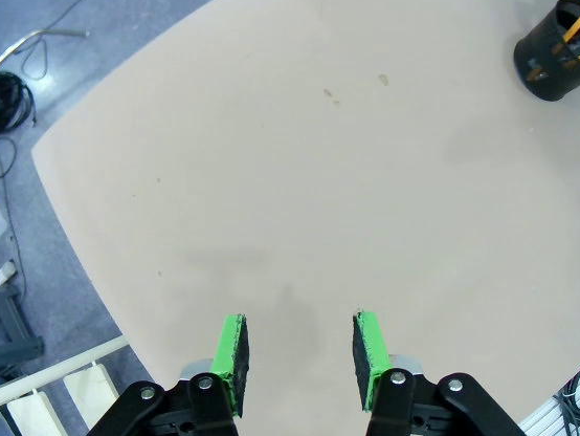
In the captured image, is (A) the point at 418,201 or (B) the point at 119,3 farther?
(B) the point at 119,3

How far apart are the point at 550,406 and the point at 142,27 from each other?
167.2 centimetres

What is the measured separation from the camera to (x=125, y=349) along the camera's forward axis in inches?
48.36

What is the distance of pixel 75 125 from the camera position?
0.380 m

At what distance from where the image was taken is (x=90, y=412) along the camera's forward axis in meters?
1.096

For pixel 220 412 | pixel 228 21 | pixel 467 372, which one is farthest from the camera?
pixel 228 21

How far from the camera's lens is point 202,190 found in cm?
36.6

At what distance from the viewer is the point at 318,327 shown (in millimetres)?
354

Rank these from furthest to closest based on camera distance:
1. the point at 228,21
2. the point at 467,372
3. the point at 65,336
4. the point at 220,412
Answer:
the point at 65,336 > the point at 228,21 > the point at 467,372 > the point at 220,412

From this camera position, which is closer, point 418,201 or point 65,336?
point 418,201

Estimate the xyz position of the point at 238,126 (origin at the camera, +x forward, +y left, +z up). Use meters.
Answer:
(0.366, 0.051, 0.091)

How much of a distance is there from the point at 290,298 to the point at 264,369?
7.8 centimetres

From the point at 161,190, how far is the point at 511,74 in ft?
1.295

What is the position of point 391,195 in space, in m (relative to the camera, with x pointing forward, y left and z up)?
(0.353, -0.096, 0.022)

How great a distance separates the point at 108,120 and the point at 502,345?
0.488 metres

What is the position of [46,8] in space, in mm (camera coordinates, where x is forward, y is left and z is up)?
(1332, 1141, 1001)

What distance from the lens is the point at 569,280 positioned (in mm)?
335

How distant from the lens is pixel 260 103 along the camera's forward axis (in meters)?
0.365

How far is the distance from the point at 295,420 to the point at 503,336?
23.4 centimetres

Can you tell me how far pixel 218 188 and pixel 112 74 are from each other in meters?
0.188

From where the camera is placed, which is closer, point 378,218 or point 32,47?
point 378,218

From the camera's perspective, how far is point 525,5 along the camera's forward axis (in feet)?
1.139

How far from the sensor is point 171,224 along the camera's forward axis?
0.368 meters
